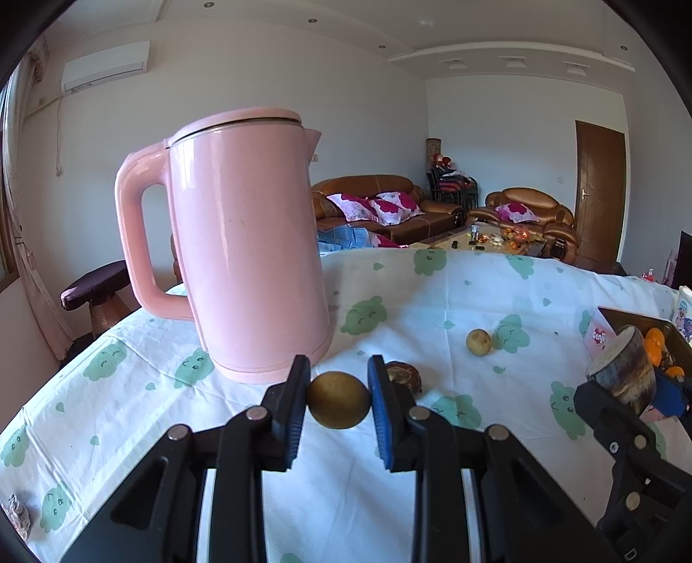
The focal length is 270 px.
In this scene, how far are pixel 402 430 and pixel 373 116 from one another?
3.827 metres

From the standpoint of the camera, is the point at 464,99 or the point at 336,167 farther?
the point at 464,99

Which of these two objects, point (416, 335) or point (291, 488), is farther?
point (416, 335)

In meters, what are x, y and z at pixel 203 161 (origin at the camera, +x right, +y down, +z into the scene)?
(-0.096, -0.096, 0.153)

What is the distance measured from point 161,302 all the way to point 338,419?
211 millimetres

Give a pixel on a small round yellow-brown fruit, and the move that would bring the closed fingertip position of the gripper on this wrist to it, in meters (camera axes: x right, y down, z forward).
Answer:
[338, 405], offset (0.000, 0.009, -0.031)

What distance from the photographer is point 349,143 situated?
9.412 ft

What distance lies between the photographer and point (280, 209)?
0.633 ft

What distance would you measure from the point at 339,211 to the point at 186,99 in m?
1.819

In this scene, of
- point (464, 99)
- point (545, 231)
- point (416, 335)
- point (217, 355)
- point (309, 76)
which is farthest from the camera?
point (464, 99)

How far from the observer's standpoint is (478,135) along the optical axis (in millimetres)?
3272

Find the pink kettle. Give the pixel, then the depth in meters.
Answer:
(247,243), 0.187 meters

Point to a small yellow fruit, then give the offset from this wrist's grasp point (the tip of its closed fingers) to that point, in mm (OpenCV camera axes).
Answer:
[478, 342], offset (140, 12, 105)

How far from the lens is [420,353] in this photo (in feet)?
0.832

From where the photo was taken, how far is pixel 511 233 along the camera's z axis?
5.751 feet

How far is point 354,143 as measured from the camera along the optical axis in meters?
2.911

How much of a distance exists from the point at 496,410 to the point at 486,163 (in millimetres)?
4496

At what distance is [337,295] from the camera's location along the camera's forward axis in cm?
33.7

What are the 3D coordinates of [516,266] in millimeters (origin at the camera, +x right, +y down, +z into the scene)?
(240, -40, 299)

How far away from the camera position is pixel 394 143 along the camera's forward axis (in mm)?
3363
